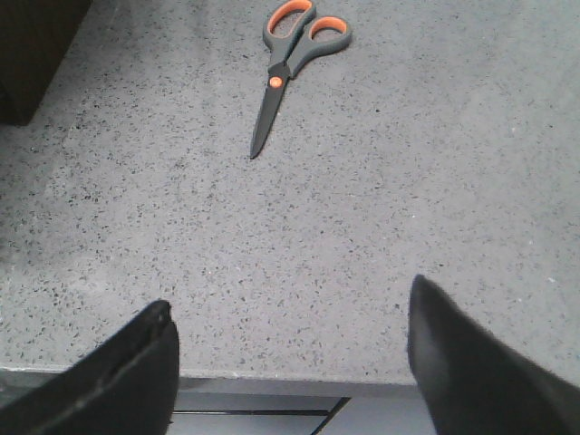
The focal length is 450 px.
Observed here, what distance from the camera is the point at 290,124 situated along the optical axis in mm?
354

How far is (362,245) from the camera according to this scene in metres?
0.30

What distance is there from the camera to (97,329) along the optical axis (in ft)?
0.82

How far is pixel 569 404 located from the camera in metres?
0.07

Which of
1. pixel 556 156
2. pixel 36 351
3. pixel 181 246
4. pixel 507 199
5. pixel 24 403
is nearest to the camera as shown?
pixel 24 403

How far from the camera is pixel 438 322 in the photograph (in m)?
0.10

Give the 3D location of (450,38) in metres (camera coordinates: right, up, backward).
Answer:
(0.159, 0.164, -0.438)

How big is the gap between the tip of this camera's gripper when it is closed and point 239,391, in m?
0.16

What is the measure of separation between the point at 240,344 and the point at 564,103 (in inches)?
13.79

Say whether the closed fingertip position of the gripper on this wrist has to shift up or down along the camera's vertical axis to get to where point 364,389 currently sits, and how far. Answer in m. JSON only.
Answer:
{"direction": "down", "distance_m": 0.071}

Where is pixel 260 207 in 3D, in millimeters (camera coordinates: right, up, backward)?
(-18, 0, -307)

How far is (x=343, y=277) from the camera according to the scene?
283 millimetres

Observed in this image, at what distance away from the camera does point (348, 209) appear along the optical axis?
0.31 meters

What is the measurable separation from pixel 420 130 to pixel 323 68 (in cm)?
10.2

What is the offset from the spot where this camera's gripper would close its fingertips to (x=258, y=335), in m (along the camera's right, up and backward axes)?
(-0.019, -0.042, -0.141)

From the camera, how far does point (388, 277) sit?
28.6 centimetres

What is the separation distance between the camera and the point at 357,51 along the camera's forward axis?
414mm

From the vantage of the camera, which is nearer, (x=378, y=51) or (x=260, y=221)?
(x=260, y=221)

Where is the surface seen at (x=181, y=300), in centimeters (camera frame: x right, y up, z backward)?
(-6.3, -5.5, -26.5)

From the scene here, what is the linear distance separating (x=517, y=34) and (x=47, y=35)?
43.0 centimetres

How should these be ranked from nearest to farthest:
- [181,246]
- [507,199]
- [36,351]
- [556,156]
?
[36,351] → [181,246] → [507,199] → [556,156]

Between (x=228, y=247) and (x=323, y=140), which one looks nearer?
(x=228, y=247)

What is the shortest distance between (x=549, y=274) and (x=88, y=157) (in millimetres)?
324

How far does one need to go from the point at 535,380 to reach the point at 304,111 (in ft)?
1.01

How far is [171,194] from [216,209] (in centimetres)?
3.3

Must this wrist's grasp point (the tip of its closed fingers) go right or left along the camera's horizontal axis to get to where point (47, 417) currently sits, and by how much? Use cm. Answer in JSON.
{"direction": "left", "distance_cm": 3.8}

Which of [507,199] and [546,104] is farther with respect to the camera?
[546,104]
